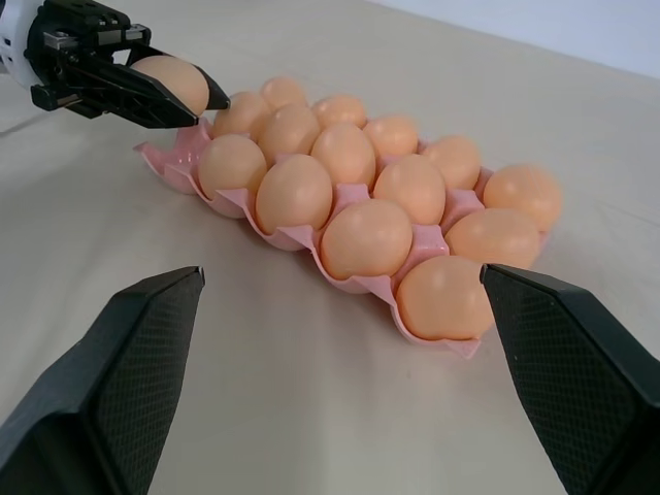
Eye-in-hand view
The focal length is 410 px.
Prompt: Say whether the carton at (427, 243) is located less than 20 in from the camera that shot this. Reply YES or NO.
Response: YES

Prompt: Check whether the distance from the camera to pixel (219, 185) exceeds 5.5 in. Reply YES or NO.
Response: YES

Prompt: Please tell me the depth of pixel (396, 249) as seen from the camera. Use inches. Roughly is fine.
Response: I'd say 7 in.

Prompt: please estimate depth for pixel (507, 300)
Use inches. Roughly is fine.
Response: 4 in or so.

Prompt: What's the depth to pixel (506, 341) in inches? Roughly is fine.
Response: It's roughly 4 in from the lens.

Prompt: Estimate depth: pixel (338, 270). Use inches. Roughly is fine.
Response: That's 8 in.

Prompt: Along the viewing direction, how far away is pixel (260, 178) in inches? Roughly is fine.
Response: I'd estimate 9 in.

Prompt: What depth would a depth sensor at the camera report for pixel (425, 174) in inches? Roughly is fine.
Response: Roughly 9 in from the viewpoint.

